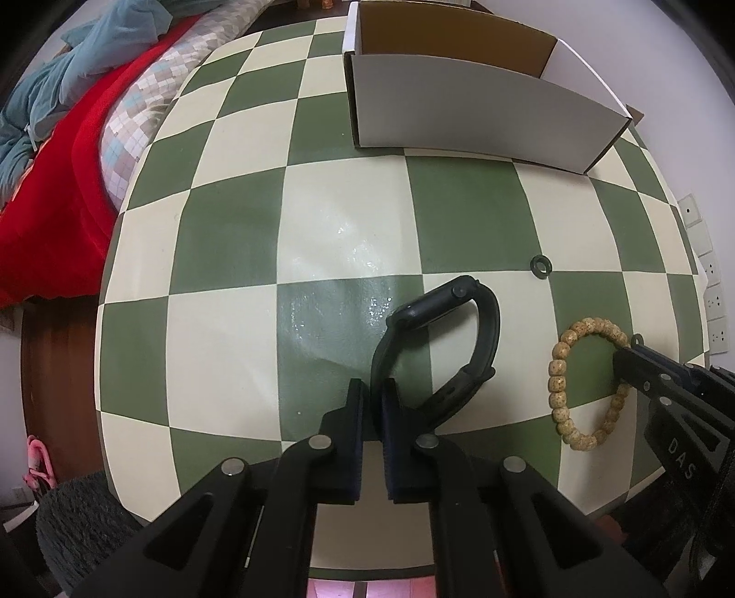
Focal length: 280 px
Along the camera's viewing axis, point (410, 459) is 7.0 cm out.
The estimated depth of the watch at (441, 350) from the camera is 13.3 cm.
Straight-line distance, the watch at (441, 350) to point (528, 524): 9.7 cm.
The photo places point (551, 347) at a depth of 13.1 cm.
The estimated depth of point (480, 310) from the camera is 12.6 cm.
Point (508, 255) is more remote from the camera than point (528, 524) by 10.2 cm.
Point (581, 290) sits 13.7 cm from the camera.
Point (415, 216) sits 14.7 cm from the camera.
